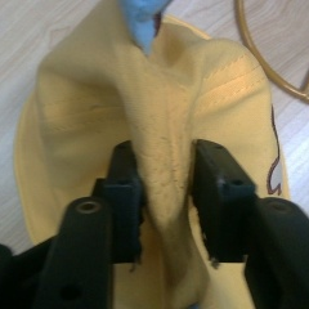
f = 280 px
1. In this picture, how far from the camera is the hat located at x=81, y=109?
12.5 cm
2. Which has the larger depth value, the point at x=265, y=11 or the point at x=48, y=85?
the point at x=265, y=11
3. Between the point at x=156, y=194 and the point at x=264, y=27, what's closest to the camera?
the point at x=156, y=194
